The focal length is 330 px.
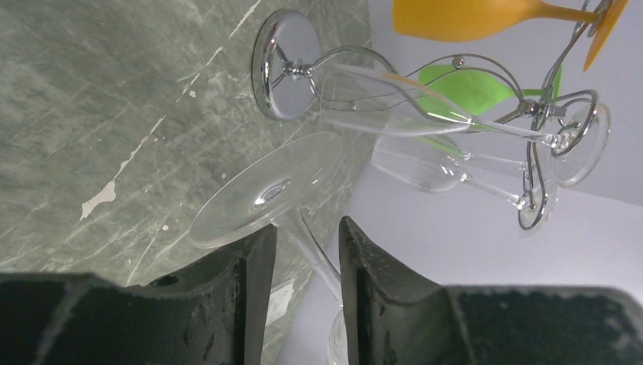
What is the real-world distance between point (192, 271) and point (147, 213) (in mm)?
271

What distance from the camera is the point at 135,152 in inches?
11.46

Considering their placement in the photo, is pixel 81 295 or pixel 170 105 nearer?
pixel 81 295

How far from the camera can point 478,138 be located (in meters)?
0.836

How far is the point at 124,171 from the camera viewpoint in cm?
28.6

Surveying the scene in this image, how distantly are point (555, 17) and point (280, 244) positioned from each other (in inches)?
19.37

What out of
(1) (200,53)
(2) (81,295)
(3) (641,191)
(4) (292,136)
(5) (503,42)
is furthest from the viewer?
(3) (641,191)

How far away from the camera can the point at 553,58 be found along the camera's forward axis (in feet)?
1.962

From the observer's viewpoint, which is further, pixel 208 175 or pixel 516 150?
pixel 516 150

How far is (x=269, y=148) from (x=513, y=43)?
49.6cm

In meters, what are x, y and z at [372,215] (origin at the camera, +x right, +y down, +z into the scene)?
(0.143, 0.092, 0.929)

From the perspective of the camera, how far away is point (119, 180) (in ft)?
0.932

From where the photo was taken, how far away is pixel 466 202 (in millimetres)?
891

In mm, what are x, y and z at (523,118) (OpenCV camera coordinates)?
(226, -71, 367)

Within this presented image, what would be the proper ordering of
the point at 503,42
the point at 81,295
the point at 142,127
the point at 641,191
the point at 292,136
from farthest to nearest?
the point at 641,191 → the point at 503,42 → the point at 292,136 → the point at 142,127 → the point at 81,295

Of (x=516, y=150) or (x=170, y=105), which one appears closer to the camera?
(x=170, y=105)

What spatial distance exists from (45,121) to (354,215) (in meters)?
0.782

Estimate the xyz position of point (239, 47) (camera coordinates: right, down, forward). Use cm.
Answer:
(-9.3, -15.3, 37.1)

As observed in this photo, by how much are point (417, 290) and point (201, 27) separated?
0.332m

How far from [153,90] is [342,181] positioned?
0.564m

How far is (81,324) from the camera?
0.107 ft

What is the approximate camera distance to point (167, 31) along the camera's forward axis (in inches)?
11.31

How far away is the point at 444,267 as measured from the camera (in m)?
0.813
